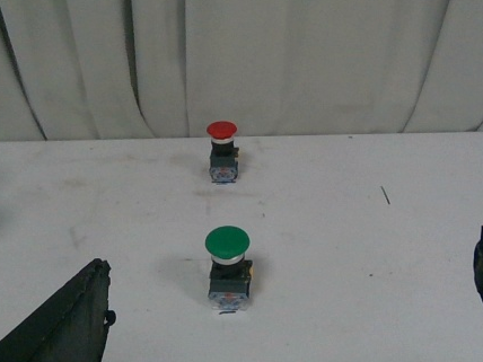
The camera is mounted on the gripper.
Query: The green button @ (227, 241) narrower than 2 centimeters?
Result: nope
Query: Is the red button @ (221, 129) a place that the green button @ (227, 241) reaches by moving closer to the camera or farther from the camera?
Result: farther
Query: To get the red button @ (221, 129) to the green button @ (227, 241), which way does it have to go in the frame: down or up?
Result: down
